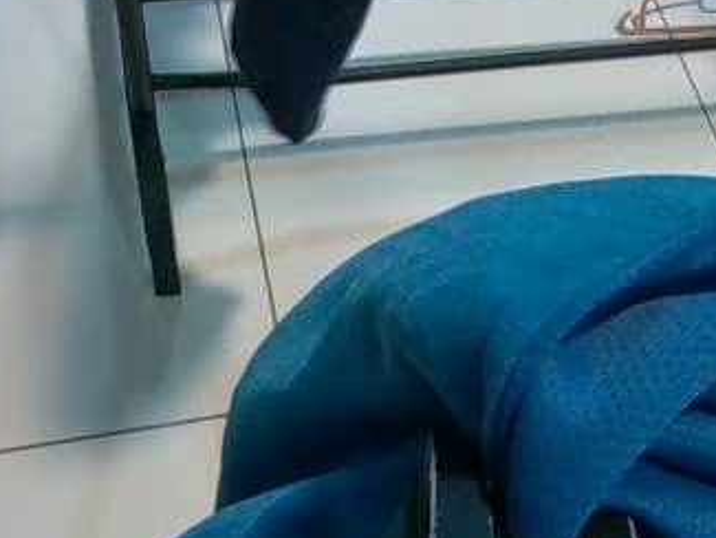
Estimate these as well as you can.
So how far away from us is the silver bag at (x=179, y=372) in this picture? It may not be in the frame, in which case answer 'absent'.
absent
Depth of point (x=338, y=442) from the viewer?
~12.2 cm.
